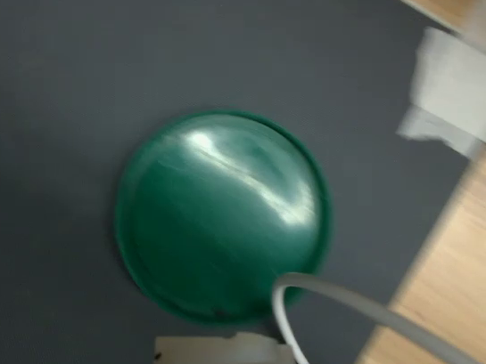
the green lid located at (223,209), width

approx. 0.087 m

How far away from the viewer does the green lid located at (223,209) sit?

approx. 0.223 m

